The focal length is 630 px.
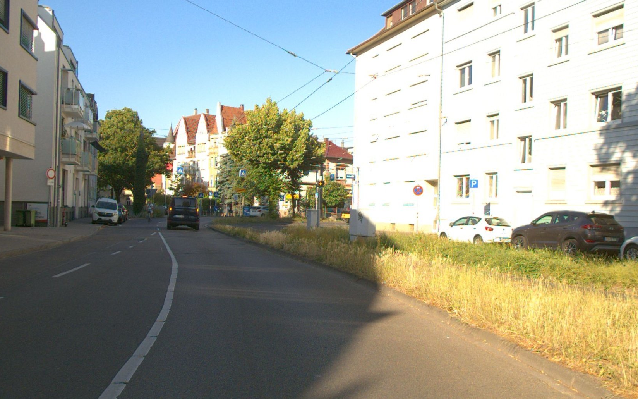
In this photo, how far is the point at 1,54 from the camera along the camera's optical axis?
24408 mm

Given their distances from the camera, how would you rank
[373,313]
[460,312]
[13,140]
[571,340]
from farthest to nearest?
[13,140]
[373,313]
[460,312]
[571,340]

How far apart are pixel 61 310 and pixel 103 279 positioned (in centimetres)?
410

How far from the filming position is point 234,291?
11.4 meters

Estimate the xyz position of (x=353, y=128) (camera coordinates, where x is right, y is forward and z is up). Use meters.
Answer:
(2.72, 49.23, 5.30)

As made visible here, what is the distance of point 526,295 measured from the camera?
8923mm

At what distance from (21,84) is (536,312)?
86.1ft

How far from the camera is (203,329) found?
7.79 metres

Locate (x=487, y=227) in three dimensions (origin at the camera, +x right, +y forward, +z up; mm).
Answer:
(7077, 26433, -1106)

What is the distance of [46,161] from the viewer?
35361 mm

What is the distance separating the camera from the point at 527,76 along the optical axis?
31.1 meters

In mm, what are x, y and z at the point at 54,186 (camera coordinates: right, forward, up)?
(-15084, 35305, 711)

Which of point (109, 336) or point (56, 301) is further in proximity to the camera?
point (56, 301)

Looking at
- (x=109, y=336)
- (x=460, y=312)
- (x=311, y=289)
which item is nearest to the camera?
(x=109, y=336)

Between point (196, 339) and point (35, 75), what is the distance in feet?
87.7

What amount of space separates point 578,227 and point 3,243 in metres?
20.2

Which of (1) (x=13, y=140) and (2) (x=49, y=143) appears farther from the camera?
(2) (x=49, y=143)

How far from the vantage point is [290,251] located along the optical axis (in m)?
19.9

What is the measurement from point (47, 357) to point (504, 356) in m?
4.65

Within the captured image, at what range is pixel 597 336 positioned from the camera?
6105 mm

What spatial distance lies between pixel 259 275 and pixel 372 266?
8.56 feet

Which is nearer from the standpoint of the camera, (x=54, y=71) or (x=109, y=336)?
(x=109, y=336)

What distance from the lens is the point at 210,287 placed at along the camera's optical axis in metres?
11.9
